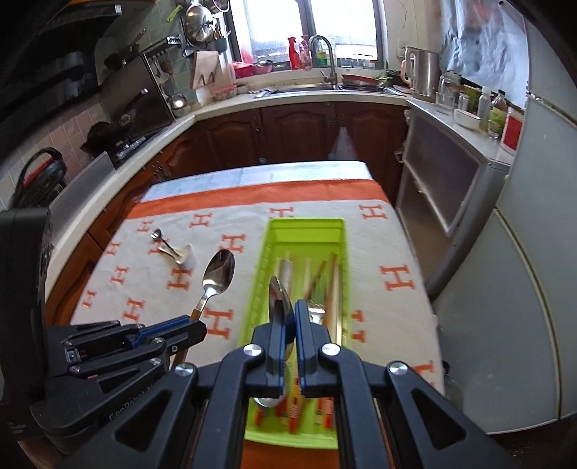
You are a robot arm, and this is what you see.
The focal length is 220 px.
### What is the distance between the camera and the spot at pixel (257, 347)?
7.9 cm.

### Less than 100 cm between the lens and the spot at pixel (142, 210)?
Yes.

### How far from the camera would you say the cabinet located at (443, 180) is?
61.8 cm.

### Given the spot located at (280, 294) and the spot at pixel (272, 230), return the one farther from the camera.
The spot at pixel (272, 230).

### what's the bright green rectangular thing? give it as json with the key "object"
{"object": "tray"}

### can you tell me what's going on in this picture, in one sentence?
black robot grippers are reaching over a kitchen table with a patterned cloth, a green tray and some spoons, with counters and wooden cabinets behind.

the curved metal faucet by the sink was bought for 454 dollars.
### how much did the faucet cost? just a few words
454 dollars

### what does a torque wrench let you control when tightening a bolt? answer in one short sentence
it lets you control how much torque you put on the bolt.

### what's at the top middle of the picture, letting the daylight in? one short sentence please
it's a window.

